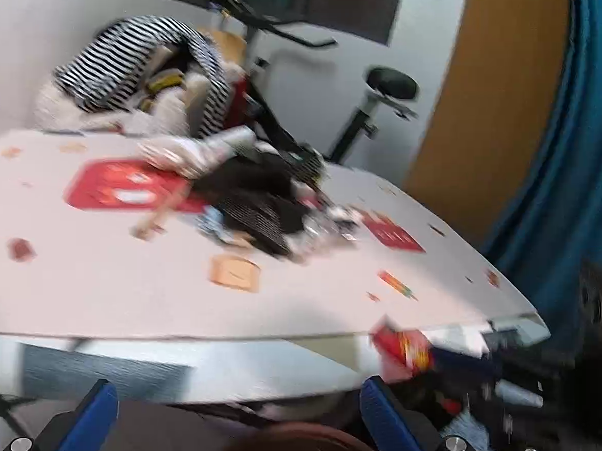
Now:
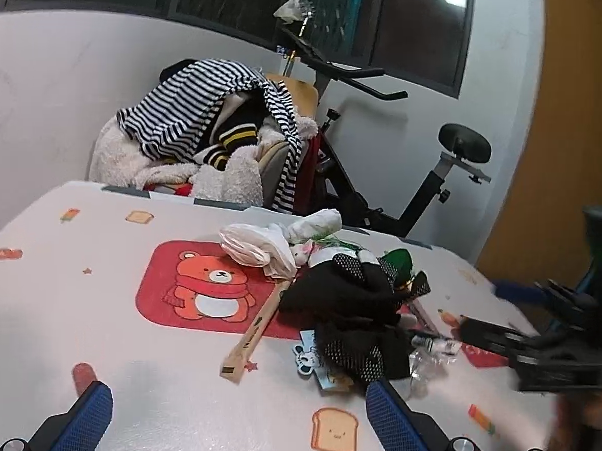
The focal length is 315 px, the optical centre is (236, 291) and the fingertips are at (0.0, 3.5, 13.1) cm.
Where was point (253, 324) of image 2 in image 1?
[165, 204]
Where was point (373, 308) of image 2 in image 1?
[268, 180]
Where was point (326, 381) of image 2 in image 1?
[226, 236]
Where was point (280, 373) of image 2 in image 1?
[186, 234]
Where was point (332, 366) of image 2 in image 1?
[232, 225]
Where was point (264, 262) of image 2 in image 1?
[177, 163]
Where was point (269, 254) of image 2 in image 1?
[182, 157]
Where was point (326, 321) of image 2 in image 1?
[229, 197]
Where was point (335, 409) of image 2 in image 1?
[235, 257]
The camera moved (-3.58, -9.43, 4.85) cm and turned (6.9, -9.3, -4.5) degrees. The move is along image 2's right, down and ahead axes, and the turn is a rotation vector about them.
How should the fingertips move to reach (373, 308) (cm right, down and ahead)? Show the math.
In image 1: (268, 180)
Lens distortion: too large to triangulate
Depth by eye ~ 28.6 cm
Right of the camera ~ 13.3 cm
Down from the camera ~ 1.6 cm
From the fingertips = (right, down, depth) - fingertips = (13.3, 1.6, 28.6) - (0.0, 3.5, 13.1) = (13.3, -1.9, 15.5) cm
Would the fingertips close on that exact spot? no
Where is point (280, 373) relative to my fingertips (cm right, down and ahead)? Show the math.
In image 1: (186, 234)
Lens distortion: small
With the camera's turn undone = (186, 234) rotated by (-6.9, 9.3, 4.5) degrees = (241, 271)
Disparity in y = 271 - 373 = -102 px
Pixels from centre = 271 - 291 = -20 px
Depth = (focal length * move down - pixels from centre * move ahead) / disparity = (315 * (-9.43) - (-20) * 4.85) / (-102) = (-2970.45 - (-97)) / (-102) = -2873.45 / (-102) = 28.2 cm
Right of the camera ~ 4.0 cm
Down from the camera ~ 7.5 cm
From the fingertips = (right, down, depth) - fingertips = (4.0, 7.5, 28.2) - (0.0, 3.5, 13.1) = (4.0, 4.0, 15.1) cm
Would the fingertips close on that exact spot? no
